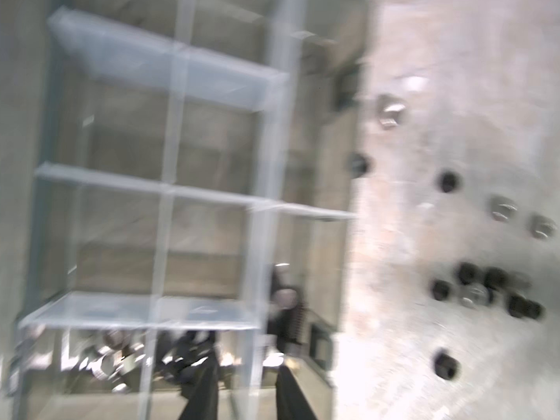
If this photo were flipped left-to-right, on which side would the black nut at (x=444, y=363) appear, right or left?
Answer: left
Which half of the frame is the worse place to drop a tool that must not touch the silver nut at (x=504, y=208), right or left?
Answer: right
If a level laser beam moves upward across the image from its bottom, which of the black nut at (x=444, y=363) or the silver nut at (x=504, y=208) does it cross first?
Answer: the black nut
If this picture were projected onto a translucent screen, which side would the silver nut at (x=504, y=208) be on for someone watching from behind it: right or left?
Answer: left
